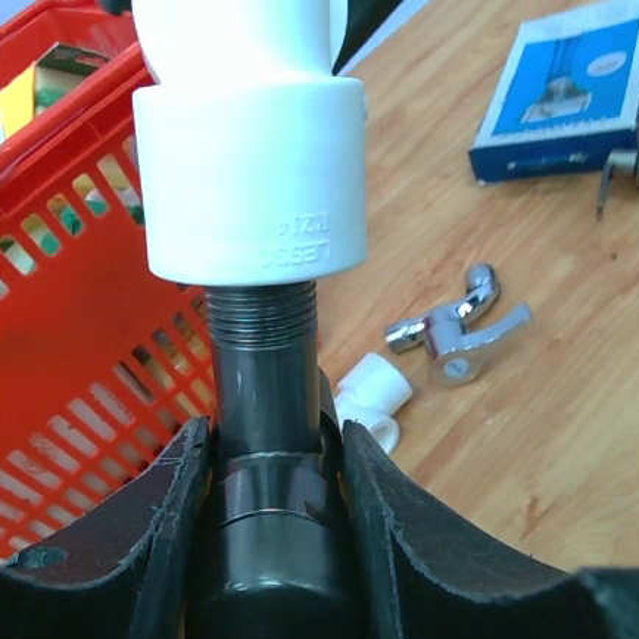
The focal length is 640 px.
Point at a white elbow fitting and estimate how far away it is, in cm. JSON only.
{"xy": [251, 121], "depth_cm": 8.6}
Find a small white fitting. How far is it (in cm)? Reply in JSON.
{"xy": [377, 390], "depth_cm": 37.3}
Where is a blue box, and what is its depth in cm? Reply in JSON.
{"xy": [567, 109], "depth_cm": 46.4}
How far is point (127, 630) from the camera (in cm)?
6.7
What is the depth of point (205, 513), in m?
0.109
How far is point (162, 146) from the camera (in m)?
0.091
